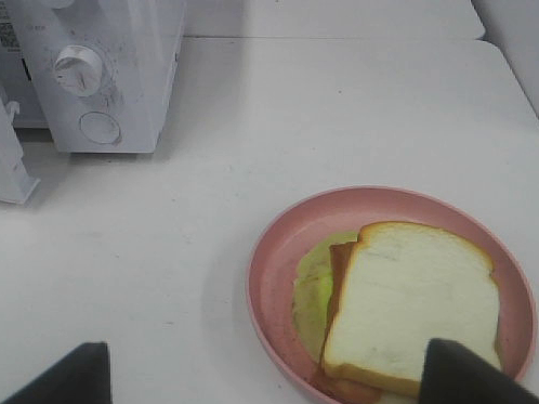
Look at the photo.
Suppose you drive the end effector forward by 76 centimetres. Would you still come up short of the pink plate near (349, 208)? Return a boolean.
false

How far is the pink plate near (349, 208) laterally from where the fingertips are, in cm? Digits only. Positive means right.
7.9

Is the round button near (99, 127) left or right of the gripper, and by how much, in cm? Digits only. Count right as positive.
-14.3

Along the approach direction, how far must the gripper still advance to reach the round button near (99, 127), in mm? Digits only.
395

